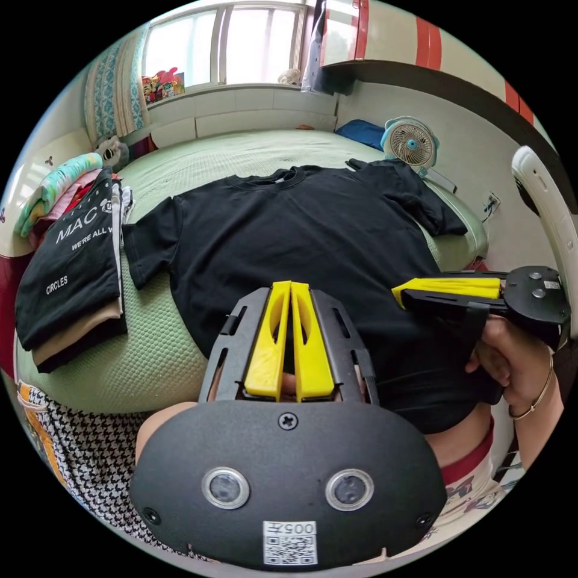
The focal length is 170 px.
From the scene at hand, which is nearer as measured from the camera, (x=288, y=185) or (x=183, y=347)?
(x=183, y=347)

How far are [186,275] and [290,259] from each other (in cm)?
17.1

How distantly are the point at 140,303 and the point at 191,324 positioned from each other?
0.370 feet

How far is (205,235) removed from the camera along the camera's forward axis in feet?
0.931

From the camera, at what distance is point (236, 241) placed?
0.922 ft

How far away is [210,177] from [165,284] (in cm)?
39.3

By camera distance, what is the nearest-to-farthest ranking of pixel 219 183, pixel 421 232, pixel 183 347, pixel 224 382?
pixel 224 382 < pixel 183 347 < pixel 421 232 < pixel 219 183

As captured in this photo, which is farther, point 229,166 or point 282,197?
point 229,166

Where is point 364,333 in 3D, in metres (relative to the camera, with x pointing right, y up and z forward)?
(0.093, -0.052, 0.198)

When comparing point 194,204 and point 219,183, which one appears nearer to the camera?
point 194,204

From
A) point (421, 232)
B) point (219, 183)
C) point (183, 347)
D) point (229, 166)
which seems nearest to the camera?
point (183, 347)

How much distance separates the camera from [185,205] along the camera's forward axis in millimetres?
321

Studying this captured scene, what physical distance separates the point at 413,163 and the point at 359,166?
1.671 feet

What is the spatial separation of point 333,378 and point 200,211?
1.301 feet

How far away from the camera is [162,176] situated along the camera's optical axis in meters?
0.461

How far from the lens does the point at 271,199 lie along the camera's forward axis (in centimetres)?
35.5

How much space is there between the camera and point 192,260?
0.255 metres

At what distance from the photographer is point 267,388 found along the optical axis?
6.2 cm

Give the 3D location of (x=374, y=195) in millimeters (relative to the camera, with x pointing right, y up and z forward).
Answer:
(231, 270, 391)

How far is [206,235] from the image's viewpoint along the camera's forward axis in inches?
11.19

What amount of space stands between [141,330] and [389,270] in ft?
1.365

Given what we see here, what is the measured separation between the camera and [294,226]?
0.305 m

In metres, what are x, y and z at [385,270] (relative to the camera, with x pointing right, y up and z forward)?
(0.157, 0.038, 0.255)
